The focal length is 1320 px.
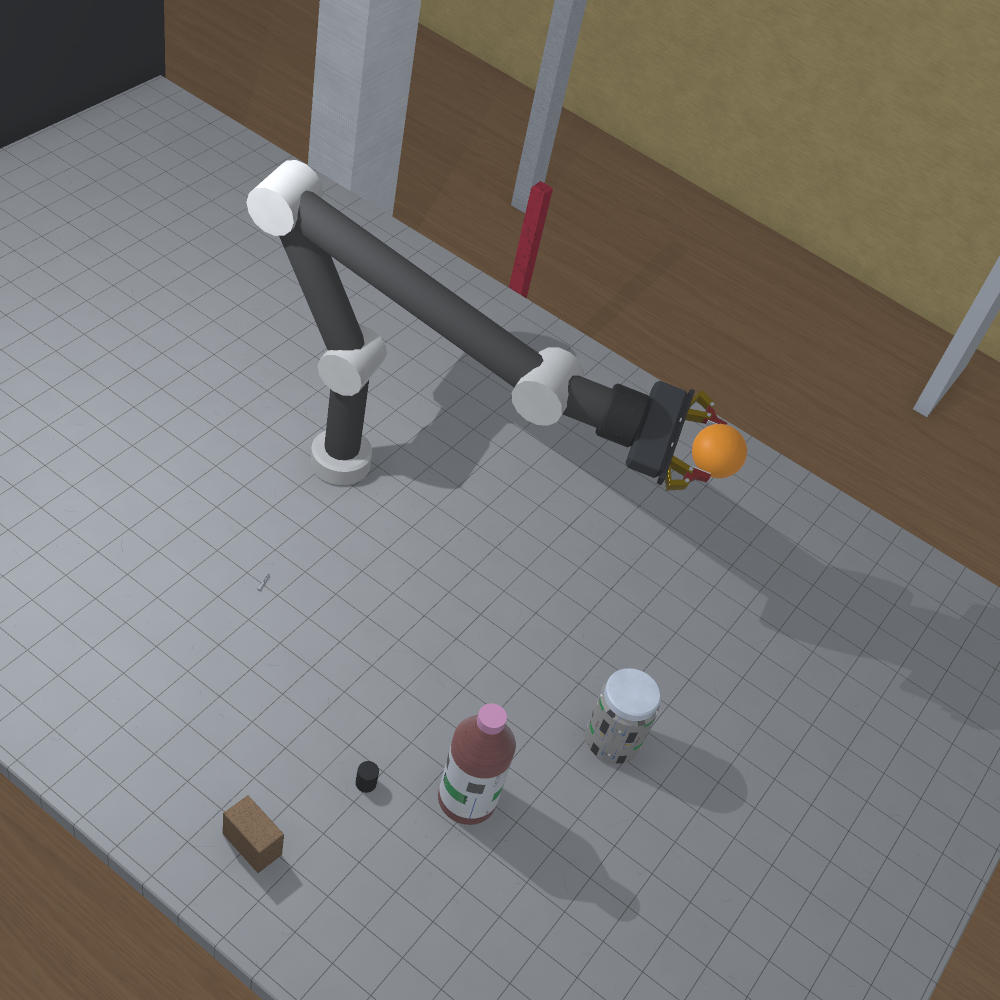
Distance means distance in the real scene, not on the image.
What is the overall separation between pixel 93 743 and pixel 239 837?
0.215 meters

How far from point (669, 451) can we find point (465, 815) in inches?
18.50

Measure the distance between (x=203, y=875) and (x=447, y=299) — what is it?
686 mm

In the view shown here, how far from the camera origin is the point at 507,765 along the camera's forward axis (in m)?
1.421

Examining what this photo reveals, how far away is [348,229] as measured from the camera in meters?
1.519

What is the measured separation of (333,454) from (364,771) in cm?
47.4

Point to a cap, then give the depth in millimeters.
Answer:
(367, 776), 1481 millimeters

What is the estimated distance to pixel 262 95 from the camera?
153.95 inches

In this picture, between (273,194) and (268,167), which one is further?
(268,167)

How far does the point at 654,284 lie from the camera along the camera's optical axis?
3.632 meters

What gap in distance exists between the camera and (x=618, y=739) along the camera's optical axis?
153.5 centimetres

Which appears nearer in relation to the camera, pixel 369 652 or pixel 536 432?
pixel 369 652

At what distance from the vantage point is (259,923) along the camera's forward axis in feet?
4.525

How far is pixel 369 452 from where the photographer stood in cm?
179.9

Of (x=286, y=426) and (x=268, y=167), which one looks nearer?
(x=286, y=426)

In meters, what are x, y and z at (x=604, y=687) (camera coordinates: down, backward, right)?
(0.218, -1.538, 0.122)

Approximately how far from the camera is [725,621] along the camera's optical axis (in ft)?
5.756

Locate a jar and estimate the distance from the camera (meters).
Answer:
(623, 715), 1.505 meters

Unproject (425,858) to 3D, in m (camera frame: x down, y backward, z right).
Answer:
(0.396, -1.459, -0.082)
